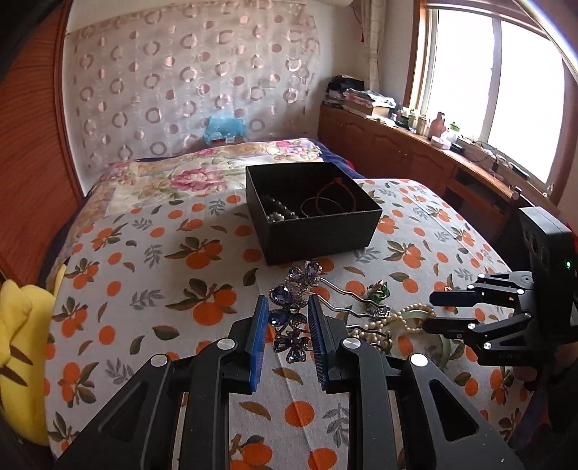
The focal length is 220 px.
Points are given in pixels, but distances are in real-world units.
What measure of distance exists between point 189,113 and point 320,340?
206.4 centimetres

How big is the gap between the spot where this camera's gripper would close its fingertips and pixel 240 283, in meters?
0.089

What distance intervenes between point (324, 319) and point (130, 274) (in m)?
0.217

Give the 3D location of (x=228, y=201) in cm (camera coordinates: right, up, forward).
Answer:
(-8.7, 6.3, 30.6)

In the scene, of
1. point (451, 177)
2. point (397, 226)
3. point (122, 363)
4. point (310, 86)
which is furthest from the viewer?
point (310, 86)

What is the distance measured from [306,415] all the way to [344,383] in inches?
3.79

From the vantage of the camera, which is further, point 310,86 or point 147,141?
point 310,86

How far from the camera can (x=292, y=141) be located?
1.390 metres

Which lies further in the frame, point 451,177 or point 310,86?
point 310,86

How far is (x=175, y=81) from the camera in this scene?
1.281m

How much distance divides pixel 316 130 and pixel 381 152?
0.895 metres

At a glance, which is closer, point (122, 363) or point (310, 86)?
point (122, 363)

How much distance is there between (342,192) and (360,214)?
83mm

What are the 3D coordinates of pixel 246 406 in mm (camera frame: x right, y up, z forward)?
(-30, -114, 126)

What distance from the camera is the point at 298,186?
30.4 centimetres

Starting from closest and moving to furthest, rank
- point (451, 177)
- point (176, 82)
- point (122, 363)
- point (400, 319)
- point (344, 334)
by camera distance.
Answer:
point (344, 334) < point (122, 363) < point (400, 319) < point (451, 177) < point (176, 82)

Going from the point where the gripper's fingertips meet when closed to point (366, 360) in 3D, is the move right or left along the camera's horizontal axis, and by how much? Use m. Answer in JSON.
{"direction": "right", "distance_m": 0.027}

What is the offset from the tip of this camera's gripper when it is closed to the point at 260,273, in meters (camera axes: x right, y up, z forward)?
(-0.027, 0.008, 0.088)

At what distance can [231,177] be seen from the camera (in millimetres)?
987

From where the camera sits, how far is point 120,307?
0.168 m

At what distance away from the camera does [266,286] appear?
20.7 cm

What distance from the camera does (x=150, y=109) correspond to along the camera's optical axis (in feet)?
4.370

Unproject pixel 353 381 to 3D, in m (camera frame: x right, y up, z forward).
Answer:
(0.022, -0.045, 0.062)

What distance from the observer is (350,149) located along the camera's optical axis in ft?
5.820

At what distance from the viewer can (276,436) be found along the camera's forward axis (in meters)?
0.111

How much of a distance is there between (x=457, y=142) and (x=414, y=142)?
0.419m

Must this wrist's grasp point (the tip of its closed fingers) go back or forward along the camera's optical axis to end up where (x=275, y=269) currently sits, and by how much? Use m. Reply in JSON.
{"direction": "forward", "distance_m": 0.094}
